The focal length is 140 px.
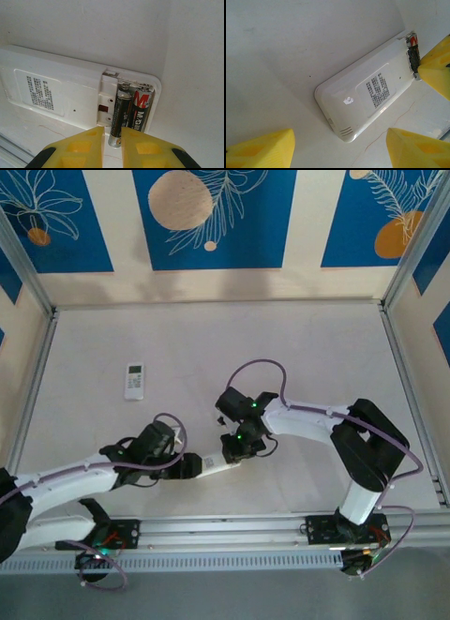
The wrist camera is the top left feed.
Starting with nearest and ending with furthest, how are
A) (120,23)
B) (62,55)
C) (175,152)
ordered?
(175,152) → (120,23) → (62,55)

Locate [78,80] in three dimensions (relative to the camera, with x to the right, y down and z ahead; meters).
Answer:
(-0.021, -0.002, 0.088)

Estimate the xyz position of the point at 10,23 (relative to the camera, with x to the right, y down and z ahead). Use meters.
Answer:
(-0.079, -0.048, 0.107)

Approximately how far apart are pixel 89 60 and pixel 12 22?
6.9cm

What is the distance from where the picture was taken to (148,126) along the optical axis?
10.0 cm

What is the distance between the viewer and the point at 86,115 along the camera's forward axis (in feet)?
0.317

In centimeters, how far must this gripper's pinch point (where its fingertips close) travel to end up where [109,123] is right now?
0.7

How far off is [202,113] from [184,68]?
0.033m

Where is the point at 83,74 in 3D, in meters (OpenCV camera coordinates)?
(-0.018, -0.006, 0.087)

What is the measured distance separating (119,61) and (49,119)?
0.100m

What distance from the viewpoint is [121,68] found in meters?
0.091

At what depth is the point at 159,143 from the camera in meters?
0.068

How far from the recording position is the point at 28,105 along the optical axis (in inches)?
4.52

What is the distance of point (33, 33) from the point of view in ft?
0.341

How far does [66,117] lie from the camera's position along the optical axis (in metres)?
0.105

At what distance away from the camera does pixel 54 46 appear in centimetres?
10.2

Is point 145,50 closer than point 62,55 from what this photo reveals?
Yes

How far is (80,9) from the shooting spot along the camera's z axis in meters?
0.085

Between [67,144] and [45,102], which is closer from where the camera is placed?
[67,144]

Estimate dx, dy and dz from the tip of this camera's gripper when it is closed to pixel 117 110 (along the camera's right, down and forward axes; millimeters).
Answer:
(2, -17, -6)

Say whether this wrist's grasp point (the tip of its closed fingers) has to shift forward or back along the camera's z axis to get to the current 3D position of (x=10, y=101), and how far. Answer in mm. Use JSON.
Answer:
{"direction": "forward", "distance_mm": 28}

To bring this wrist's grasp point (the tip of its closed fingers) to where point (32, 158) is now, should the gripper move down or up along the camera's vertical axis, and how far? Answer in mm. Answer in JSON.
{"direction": "down", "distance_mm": 73}

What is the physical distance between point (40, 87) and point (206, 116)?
0.377ft

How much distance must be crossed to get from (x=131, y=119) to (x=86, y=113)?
0.032 meters

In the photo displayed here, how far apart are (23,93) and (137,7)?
0.105 metres

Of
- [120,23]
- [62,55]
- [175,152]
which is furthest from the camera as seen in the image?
[62,55]
